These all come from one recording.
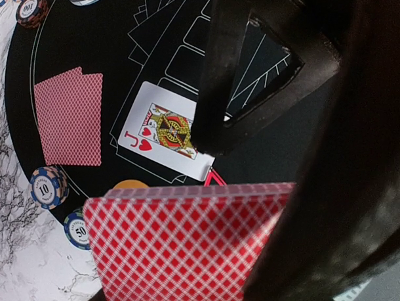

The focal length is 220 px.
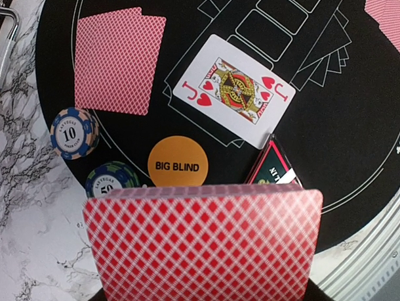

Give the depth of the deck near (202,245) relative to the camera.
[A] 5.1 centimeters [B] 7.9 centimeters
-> A
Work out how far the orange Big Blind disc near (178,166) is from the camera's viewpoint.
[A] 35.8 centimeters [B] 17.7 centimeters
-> B
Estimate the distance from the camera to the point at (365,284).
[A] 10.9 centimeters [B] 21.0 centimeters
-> B
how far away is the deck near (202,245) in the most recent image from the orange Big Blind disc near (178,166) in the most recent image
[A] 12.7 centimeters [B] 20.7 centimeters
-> A
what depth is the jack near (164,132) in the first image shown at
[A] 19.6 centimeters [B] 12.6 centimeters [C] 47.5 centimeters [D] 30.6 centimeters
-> A
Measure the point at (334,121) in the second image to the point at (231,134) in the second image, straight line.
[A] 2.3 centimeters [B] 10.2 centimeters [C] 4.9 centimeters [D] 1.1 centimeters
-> B
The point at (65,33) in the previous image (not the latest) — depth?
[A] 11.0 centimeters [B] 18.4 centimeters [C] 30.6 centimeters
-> B
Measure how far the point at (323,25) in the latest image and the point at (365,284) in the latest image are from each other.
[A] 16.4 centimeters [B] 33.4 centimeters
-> B
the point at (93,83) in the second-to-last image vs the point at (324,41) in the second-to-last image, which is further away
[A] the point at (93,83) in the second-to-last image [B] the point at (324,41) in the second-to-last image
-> A
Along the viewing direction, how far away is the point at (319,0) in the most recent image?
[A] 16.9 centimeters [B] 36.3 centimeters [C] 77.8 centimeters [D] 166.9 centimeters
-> A
